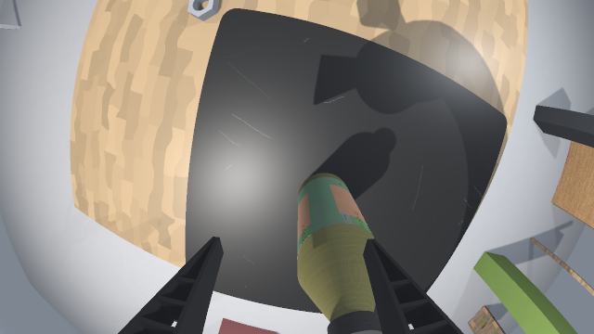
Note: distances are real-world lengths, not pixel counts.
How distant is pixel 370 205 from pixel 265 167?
5.57 inches

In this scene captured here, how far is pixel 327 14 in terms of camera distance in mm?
208

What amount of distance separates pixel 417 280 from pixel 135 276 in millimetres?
1654

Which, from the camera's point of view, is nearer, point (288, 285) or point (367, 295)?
point (367, 295)

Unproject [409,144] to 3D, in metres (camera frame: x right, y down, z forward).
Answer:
(0.140, -0.028, 0.250)

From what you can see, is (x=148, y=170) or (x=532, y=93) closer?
(x=148, y=170)

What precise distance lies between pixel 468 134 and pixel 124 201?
52.6cm

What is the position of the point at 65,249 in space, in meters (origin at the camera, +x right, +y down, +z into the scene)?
(-2.103, 0.746, 1.117)

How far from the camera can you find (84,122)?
0.240 metres

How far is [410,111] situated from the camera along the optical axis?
239mm

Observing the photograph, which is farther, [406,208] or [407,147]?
[406,208]

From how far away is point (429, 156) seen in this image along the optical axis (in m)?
0.254

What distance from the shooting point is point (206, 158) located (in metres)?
0.256

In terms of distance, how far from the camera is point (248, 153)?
0.835 ft

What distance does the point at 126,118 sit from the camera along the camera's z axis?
0.241 metres

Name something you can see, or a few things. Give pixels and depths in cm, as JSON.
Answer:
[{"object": "bottle", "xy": [335, 255], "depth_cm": 12.5}, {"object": "nut", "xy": [204, 13], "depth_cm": 19.2}]

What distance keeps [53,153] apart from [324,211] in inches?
73.14

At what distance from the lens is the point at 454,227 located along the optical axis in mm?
287
